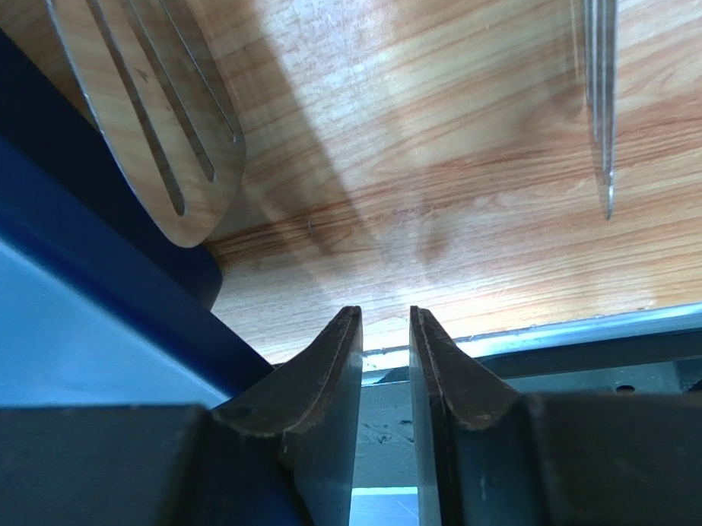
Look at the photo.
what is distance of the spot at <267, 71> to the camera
11.5 cm

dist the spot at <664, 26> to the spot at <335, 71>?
6.8 cm

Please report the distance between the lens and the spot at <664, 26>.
9.1 cm

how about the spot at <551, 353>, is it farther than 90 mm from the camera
yes

